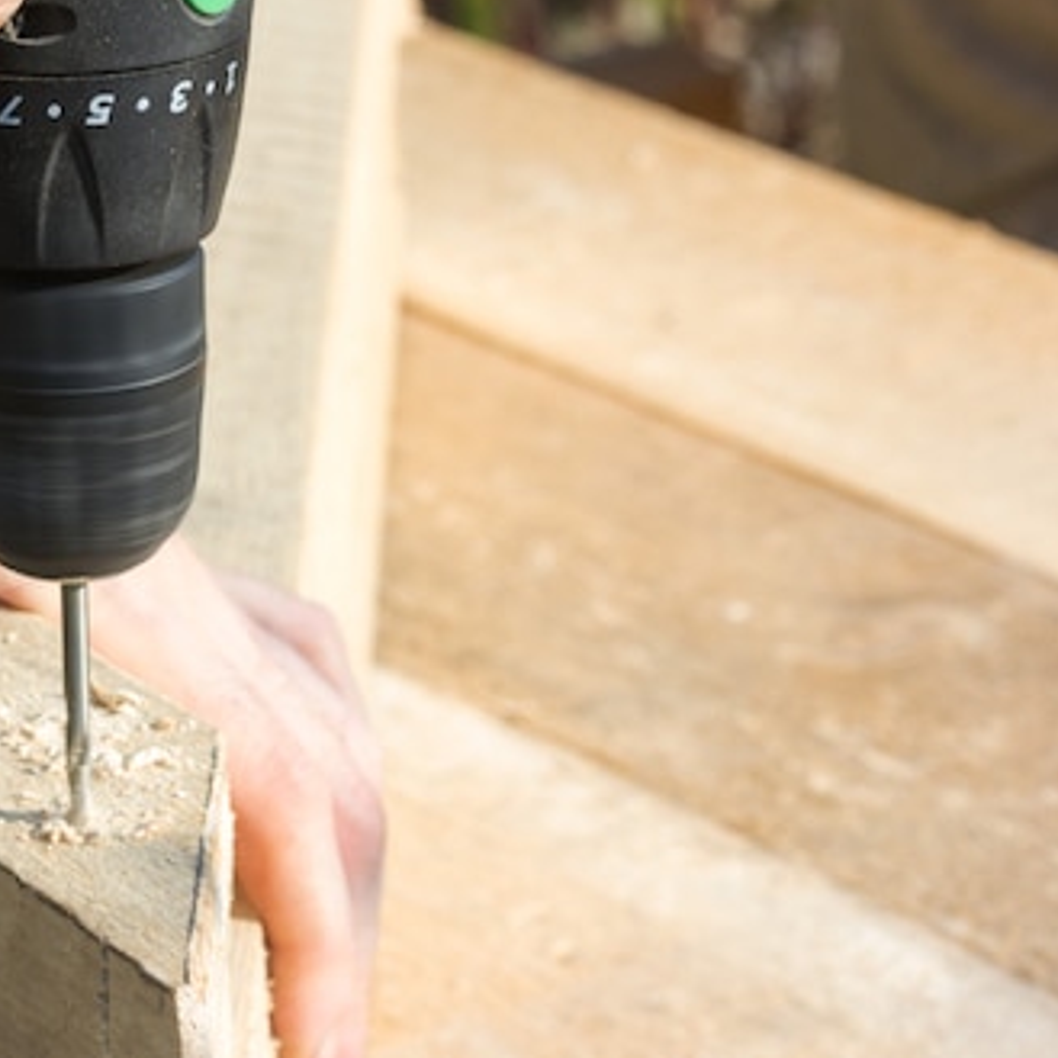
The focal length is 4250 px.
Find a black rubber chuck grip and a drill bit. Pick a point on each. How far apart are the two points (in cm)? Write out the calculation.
Black rubber chuck grip: at (69, 410), depth ≈ 65.3 cm
Drill bit: at (78, 699), depth ≈ 69.2 cm
Offset in the image plane ≈ 4.7 cm
Depth offset = 69.2 − 65.3 = 3.9 cm
Total distance = √(offset in the image plane² + depth offset²) = √(4.7² + 3.9²) = 6.1 cm
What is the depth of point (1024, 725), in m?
0.90
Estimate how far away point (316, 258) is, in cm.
94.5
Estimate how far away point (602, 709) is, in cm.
91.0
